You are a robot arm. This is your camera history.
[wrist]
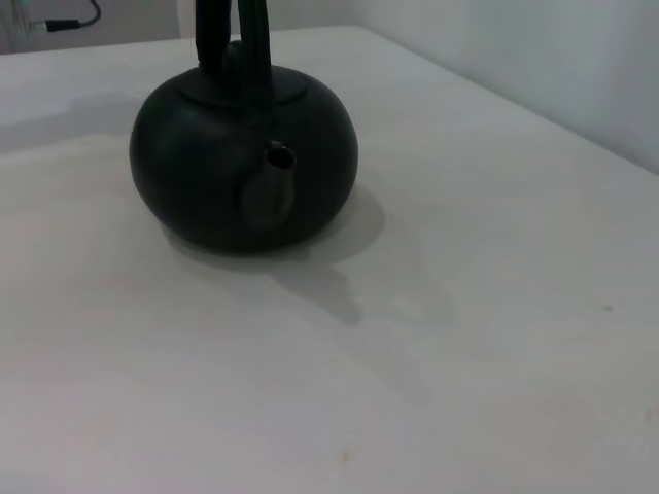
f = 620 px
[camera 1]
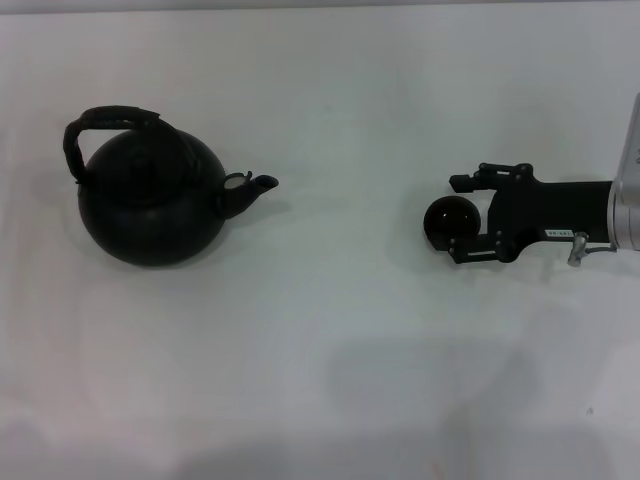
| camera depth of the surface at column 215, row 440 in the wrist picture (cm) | 25.0 |
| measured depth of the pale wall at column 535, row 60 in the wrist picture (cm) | 54.8 |
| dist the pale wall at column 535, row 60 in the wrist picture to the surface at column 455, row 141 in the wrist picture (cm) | 12.2 |
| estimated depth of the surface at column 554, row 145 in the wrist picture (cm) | 49.1 |
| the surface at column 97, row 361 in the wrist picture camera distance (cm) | 28.6 |
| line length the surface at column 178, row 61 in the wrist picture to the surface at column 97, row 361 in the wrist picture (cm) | 44.3 |
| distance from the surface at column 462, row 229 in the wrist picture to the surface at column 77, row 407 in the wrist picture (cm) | 23.6 |
